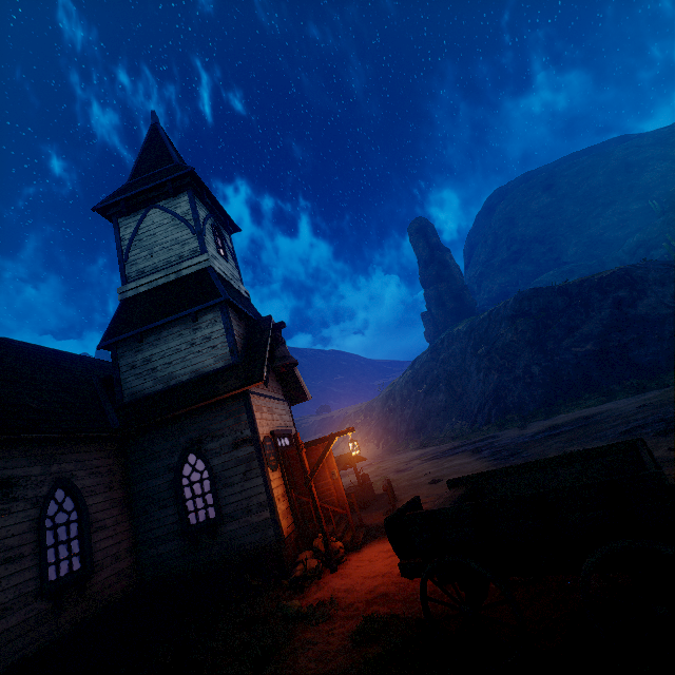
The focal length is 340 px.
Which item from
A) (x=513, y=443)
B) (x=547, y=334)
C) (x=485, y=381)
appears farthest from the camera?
(x=485, y=381)

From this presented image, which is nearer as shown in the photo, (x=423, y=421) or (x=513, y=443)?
(x=513, y=443)

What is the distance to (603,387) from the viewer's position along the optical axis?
82.3 feet

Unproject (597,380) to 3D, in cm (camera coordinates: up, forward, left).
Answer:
(-329, 2600, -2003)

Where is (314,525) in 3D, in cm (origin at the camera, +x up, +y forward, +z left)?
(-554, 994, 67)

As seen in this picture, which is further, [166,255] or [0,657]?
[166,255]

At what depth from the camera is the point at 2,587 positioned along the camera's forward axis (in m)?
6.11

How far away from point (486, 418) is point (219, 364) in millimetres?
28650

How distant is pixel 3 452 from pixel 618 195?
108504mm

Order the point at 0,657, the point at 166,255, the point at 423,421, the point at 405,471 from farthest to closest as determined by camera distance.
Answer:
1. the point at 423,421
2. the point at 405,471
3. the point at 166,255
4. the point at 0,657

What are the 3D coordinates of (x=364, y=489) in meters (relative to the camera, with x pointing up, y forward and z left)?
(-6.83, 15.13, -1.21)

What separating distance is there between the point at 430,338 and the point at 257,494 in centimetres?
6523

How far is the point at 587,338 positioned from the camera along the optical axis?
28656 millimetres

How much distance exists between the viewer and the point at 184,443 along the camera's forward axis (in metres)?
9.63

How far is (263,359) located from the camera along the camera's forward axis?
32.0 feet

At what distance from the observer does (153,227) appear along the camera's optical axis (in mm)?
12383

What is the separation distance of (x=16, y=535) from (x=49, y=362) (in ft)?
25.4

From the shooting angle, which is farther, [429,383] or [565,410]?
[429,383]

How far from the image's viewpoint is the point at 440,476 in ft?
51.8

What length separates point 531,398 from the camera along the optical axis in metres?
29.1

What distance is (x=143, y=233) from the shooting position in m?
12.4

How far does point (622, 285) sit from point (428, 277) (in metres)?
42.9

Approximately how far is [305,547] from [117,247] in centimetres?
1217
